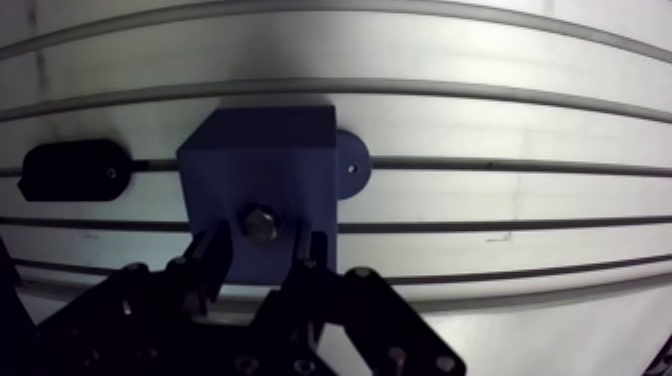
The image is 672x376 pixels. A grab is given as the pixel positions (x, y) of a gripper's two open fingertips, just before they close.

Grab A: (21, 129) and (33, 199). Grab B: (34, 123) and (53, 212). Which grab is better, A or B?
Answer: B

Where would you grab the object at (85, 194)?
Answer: [[65, 130], [79, 205]]

